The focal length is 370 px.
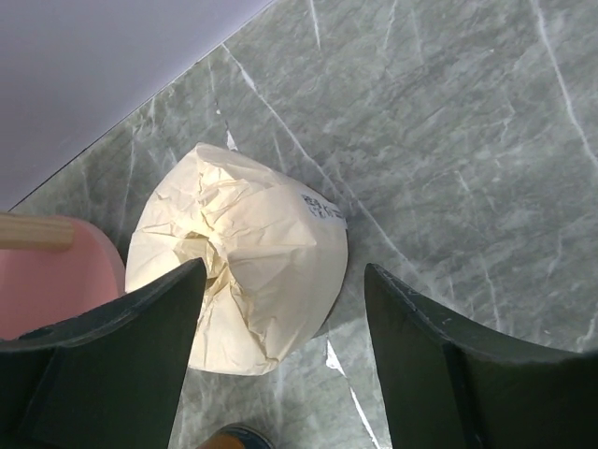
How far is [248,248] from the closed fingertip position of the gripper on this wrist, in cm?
2.4

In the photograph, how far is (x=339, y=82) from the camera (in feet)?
0.948

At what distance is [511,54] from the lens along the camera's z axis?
0.814 ft

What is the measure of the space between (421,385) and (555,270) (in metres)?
0.200

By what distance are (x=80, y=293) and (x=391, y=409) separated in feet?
1.020

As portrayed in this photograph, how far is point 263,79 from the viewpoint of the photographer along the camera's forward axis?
0.313 meters

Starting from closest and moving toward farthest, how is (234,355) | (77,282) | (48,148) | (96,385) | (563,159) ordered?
(96,385) < (234,355) < (563,159) < (77,282) < (48,148)

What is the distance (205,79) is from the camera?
0.334 m

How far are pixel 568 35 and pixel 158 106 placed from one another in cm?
33.1

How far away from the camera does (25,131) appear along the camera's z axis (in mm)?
337

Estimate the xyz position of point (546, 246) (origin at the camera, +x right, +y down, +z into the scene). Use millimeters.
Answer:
(158, 13, 231)

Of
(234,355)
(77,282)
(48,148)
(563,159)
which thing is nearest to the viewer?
(234,355)

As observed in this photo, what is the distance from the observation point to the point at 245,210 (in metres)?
0.166

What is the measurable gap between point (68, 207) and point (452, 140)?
0.371 m

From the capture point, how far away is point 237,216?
16.6 cm

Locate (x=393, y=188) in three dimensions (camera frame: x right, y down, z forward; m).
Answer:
(0.070, -0.028, 0.267)

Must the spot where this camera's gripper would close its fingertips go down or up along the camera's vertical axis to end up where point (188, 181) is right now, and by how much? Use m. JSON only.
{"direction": "up", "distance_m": 0.040}

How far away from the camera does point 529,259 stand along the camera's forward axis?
0.233 m

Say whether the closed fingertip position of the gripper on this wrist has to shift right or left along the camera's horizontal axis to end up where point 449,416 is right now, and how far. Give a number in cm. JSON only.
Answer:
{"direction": "right", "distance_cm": 3.4}

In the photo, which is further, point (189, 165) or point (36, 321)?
point (36, 321)

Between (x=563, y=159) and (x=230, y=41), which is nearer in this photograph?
(x=563, y=159)

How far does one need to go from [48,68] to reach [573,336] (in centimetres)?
42.1

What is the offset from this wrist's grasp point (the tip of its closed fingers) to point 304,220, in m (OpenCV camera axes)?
(0.009, -0.021, 0.023)

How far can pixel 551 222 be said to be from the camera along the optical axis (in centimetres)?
23.1

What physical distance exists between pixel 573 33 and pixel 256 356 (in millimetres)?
281

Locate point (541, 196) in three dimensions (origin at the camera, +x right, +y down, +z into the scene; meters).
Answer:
(0.158, -0.019, 0.234)

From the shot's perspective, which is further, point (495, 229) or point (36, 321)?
point (36, 321)
